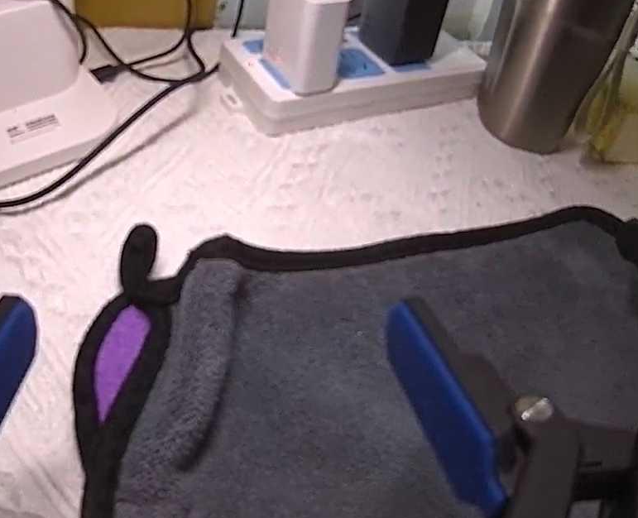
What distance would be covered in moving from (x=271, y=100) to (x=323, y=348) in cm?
14.0

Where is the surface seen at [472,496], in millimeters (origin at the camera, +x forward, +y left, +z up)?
(79, -28, -41)

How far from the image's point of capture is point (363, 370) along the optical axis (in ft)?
0.613

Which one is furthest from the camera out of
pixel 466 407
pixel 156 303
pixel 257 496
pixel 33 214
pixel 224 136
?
pixel 224 136

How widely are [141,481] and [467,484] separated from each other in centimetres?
9.1

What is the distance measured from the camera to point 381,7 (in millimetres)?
291

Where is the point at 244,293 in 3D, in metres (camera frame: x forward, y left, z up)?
(0.185, 0.027, -0.013)

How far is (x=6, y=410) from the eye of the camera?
0.289 feet

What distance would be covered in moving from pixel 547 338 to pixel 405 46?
194mm

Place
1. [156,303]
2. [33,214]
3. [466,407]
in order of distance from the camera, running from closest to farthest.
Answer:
1. [466,407]
2. [156,303]
3. [33,214]

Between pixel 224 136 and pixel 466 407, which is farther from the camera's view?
pixel 224 136

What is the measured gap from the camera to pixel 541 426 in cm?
7.9

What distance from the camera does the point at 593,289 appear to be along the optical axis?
0.785ft

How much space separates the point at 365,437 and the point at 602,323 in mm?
142

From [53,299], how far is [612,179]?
36.3 centimetres

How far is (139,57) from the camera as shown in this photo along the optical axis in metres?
0.288

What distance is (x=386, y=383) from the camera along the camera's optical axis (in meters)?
0.186

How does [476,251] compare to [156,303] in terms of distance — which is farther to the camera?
[476,251]

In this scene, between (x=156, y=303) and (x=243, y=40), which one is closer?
(x=156, y=303)

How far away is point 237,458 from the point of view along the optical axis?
154 millimetres

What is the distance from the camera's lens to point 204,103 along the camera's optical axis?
0.280 metres

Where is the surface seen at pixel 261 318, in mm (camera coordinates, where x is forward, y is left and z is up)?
(187, 21, -22)

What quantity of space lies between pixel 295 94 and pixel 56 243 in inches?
5.84
